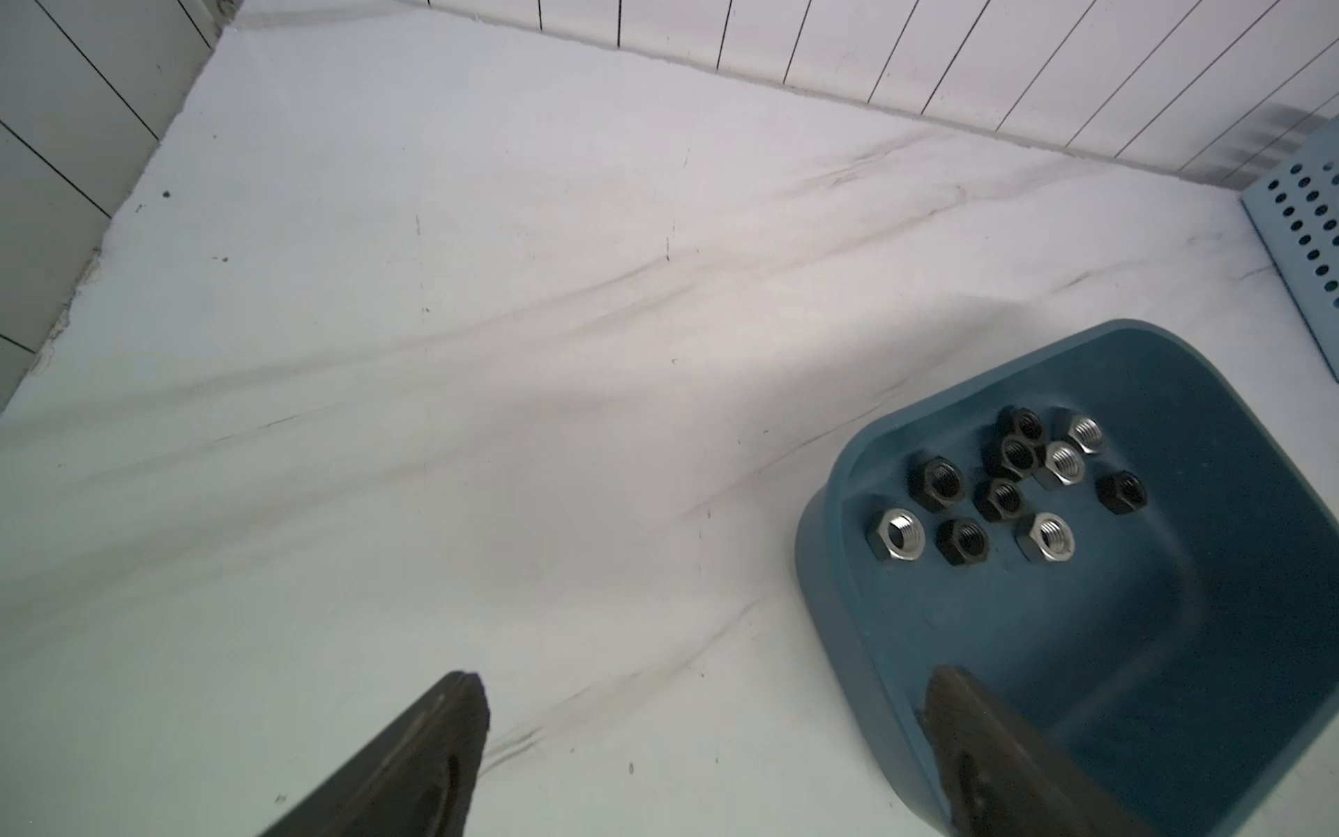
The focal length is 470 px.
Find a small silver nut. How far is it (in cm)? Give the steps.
Location: (1043, 533)
Opposite edges: (1016, 537), (1073, 537)
Size in the image = 1073 - 1016 = 57 px
True size ≈ 3.2 cm
Depth = focal length * true size / size in the image = 470 * 3.2 / 57 = 26.4 cm
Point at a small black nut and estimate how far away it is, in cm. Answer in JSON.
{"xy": [1123, 495], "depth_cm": 26.6}
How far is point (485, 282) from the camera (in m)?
0.246
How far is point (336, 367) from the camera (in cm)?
21.4
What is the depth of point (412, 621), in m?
0.185
